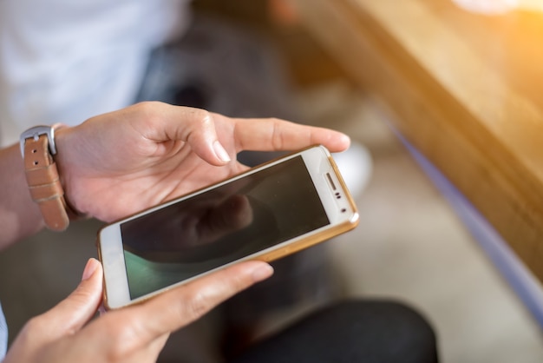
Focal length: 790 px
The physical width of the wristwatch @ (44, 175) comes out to 2 centimetres.
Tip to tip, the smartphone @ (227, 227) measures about 13 centimetres.
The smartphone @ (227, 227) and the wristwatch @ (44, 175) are 11 centimetres apart.
